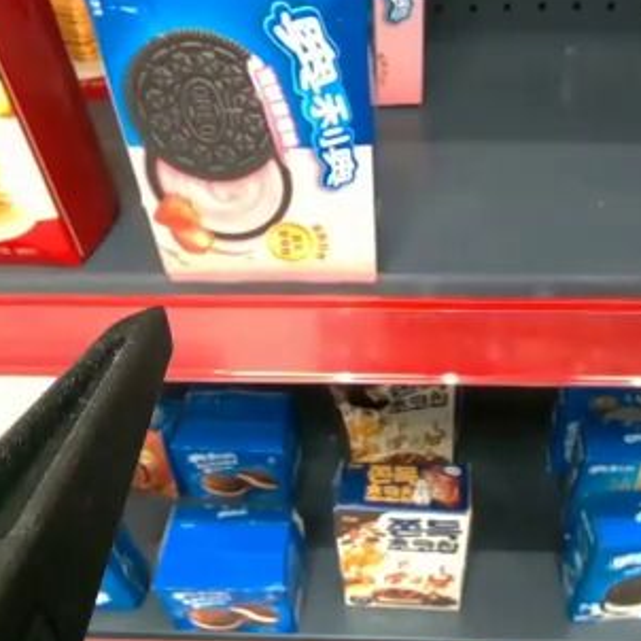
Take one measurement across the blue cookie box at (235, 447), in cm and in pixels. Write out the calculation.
Actual size: about 11.7 cm
Edge pixels: (168, 447), (298, 447)
Size in the image = 298 - 168 = 130 px
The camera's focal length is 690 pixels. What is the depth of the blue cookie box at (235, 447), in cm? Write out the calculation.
Distance = focal length * actual size / size in the image = 690 * 11.7 / 130 = 62.1 cm
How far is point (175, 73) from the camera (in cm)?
17.6
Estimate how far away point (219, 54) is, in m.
0.173
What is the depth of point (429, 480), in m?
0.529
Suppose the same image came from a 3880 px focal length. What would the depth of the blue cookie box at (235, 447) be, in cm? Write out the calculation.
Distance = focal length * actual size / size in the image = 3880 * 11.7 / 130 = 349.2 cm
